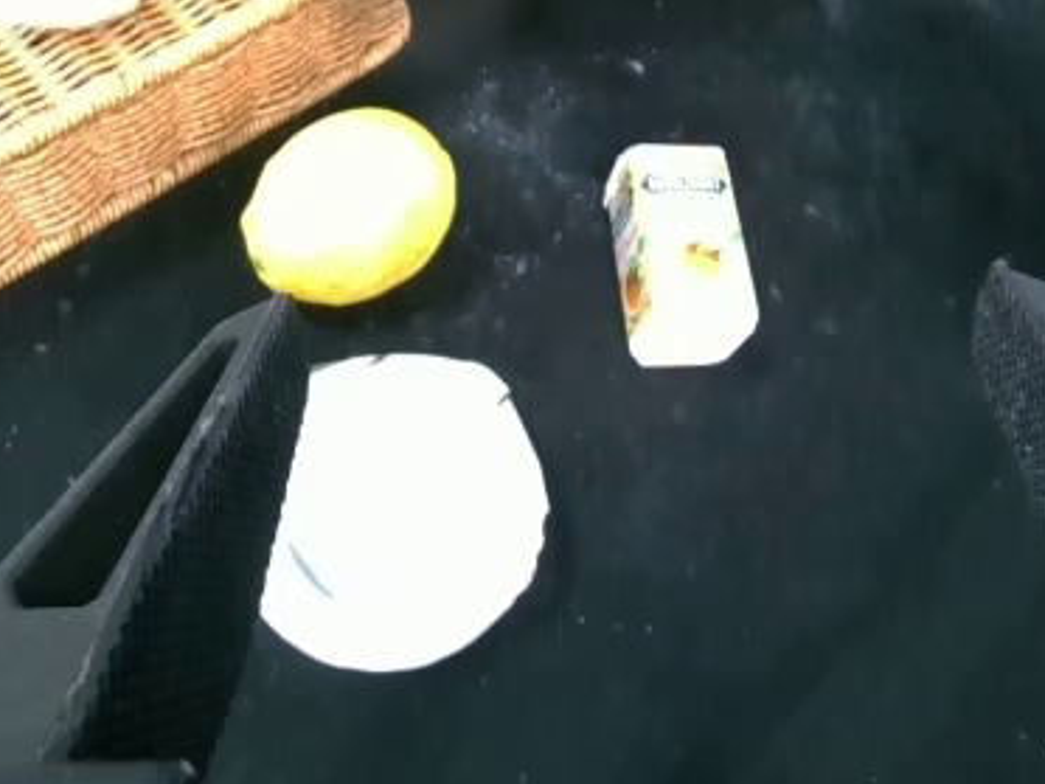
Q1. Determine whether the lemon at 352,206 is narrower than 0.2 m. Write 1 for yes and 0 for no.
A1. 1

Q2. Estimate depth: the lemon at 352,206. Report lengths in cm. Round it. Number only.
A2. 31

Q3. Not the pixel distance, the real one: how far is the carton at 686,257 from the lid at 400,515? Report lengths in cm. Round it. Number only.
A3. 14

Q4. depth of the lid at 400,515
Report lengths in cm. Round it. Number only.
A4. 30

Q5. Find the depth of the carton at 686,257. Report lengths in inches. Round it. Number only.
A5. 13

